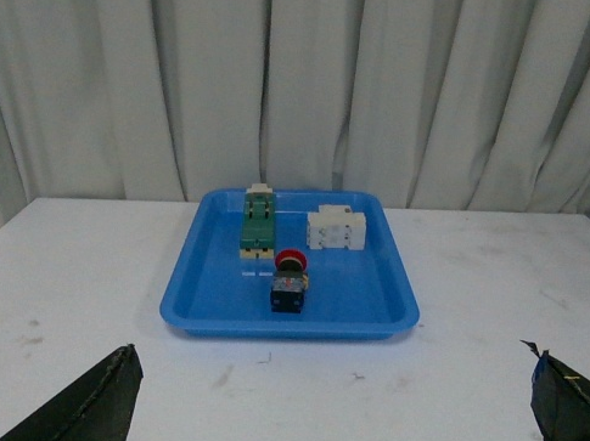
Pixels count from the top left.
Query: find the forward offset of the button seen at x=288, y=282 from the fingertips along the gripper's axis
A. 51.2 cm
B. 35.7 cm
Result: B. 35.7 cm
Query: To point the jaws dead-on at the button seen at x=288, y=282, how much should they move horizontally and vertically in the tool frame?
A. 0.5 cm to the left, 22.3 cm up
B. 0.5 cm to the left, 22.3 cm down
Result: B. 0.5 cm to the left, 22.3 cm down
